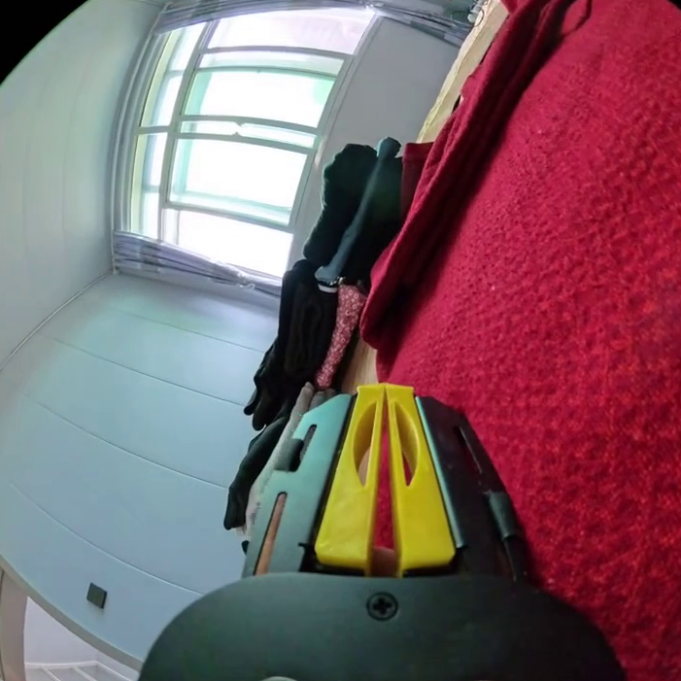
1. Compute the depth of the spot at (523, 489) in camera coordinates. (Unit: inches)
2.9
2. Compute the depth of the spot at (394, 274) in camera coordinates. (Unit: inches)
12.7
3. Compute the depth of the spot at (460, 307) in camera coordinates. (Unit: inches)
7.3
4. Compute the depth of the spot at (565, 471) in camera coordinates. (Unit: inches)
2.3
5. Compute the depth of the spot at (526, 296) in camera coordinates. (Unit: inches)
4.5
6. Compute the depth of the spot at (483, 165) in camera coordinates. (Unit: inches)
8.6
